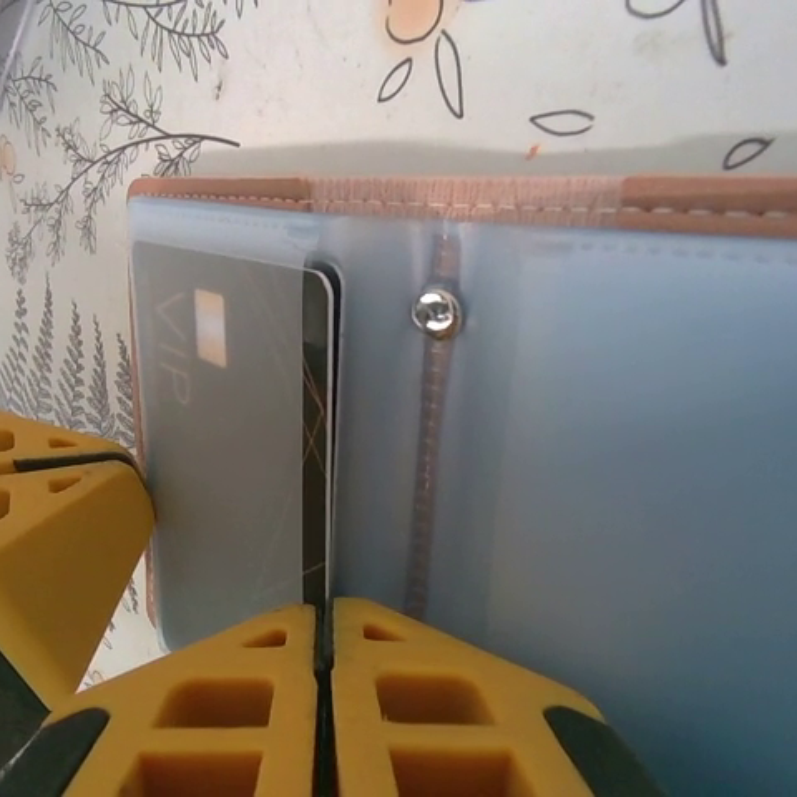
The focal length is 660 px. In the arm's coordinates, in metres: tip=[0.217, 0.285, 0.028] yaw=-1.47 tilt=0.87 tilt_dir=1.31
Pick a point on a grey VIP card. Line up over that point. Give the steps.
Grey VIP card: pixel (228, 449)
Where the gripper would land: (379, 609)
Gap right in the picture ≈ -0.027 m
Gap up in the picture ≈ 0.022 m
Picture right, in the arm's axes = (cos(yaw), sin(yaw)) = (cos(-1.47), sin(-1.47)) = (0.101, -0.995)
Picture up, in the arm's axes = (-sin(yaw), cos(yaw)) = (0.995, 0.101)
Move = gap right · picture right + gap up · picture up = -0.027 · (0.101, -0.995) + 0.022 · (0.995, 0.101) = (0.019, 0.029) m
Goal = tip + move = (0.217, 0.285) + (0.019, 0.029) = (0.236, 0.314) m
Distance to move = √(0.019² + 0.029²) = 0.035 m
Lined up before moving (within 0.02 m)? 0.035 ≥ 0.02, so no
